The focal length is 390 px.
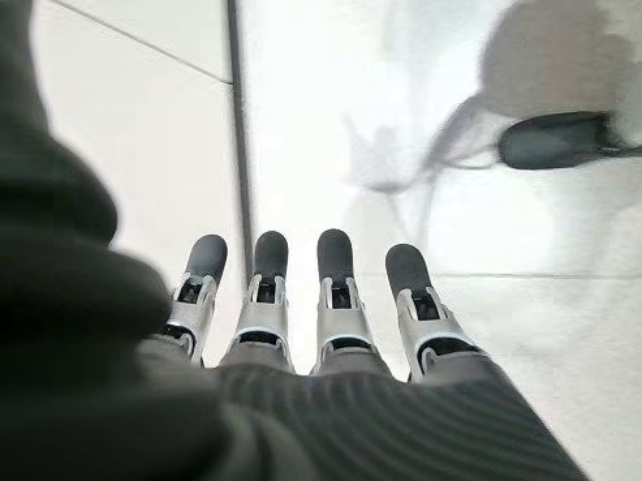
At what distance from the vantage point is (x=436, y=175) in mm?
531

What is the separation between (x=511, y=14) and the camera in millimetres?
475

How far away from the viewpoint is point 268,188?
626mm

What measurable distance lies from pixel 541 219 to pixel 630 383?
21.3cm

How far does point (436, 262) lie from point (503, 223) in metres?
0.092

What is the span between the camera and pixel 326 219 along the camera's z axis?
0.598 meters

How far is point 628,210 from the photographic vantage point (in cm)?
46.4

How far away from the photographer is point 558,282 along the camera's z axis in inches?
19.71

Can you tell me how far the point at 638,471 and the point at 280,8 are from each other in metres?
0.755

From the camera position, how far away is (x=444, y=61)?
50.7 centimetres

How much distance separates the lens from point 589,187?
0.475 meters

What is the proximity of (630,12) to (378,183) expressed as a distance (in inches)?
12.13

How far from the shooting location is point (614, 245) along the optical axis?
1.557 feet

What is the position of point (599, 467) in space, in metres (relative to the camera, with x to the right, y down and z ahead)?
(0.341, 0.280, 0.509)

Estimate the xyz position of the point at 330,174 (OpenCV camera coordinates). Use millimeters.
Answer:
(12, -99, 585)

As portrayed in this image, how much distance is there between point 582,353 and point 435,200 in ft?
0.824

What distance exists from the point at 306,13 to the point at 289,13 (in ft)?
0.088

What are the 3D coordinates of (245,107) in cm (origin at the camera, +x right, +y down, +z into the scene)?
(-12.0, -21.1, 60.5)
